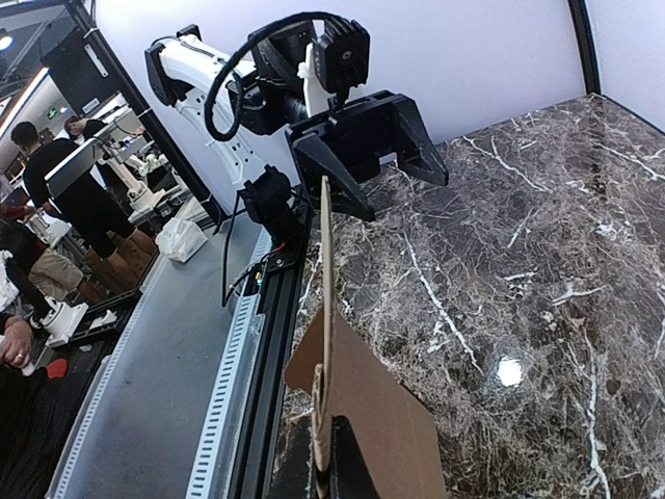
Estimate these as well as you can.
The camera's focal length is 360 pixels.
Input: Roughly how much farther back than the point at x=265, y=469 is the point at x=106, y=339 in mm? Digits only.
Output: 422
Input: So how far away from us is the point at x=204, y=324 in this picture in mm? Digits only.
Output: 622
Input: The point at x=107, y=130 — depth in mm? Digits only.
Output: 854
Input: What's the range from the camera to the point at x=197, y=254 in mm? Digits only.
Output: 862
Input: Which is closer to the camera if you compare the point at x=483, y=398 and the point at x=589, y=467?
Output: point at x=589, y=467
